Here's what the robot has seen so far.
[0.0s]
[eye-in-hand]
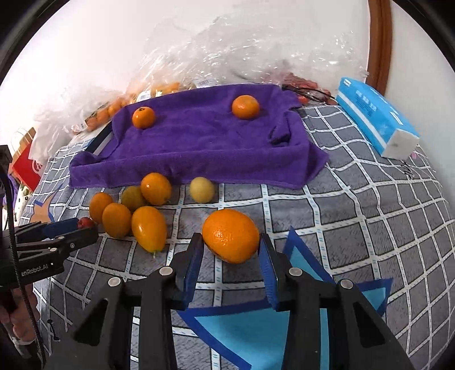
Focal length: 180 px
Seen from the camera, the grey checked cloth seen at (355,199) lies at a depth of 0.136 meters.
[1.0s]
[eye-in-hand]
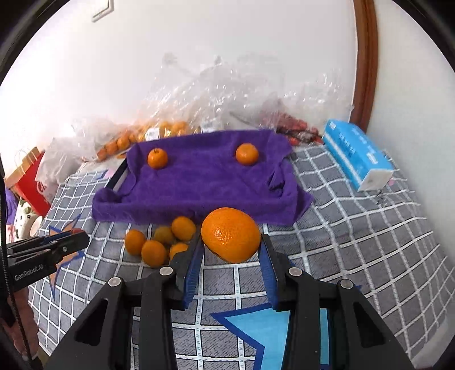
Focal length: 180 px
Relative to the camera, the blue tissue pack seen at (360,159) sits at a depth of 0.232 meters.
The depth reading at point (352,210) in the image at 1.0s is 0.220 meters.
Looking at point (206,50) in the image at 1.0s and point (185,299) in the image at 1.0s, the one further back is point (206,50) in the image at 1.0s.
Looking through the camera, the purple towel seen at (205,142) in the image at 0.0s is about 0.222 meters away.
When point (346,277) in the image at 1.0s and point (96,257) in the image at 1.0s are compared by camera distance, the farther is point (96,257) in the image at 1.0s.
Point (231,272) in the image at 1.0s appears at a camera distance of 0.191 meters.
